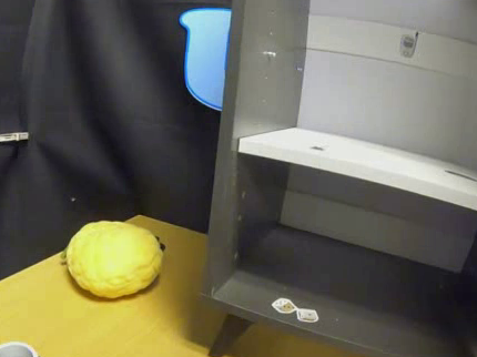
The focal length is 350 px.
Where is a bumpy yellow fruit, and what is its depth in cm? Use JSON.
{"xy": [115, 252], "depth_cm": 63.0}
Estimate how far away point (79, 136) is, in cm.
97.3
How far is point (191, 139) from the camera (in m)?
0.865
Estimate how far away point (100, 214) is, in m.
1.055
